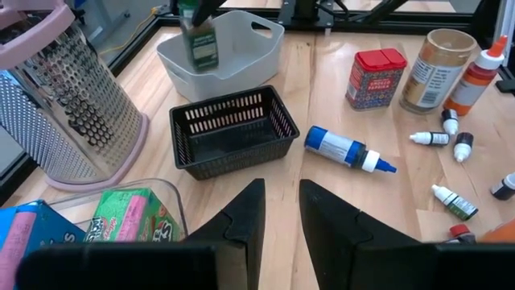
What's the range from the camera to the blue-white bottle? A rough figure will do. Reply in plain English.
336 mm from the camera.
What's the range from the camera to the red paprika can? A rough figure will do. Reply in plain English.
368 mm from the camera.
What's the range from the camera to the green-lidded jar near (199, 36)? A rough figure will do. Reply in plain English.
382 mm from the camera.
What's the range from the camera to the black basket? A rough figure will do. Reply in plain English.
407 mm from the camera.
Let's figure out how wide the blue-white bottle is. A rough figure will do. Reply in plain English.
Just about 33 mm.
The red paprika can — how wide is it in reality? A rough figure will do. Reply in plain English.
Probably around 73 mm.
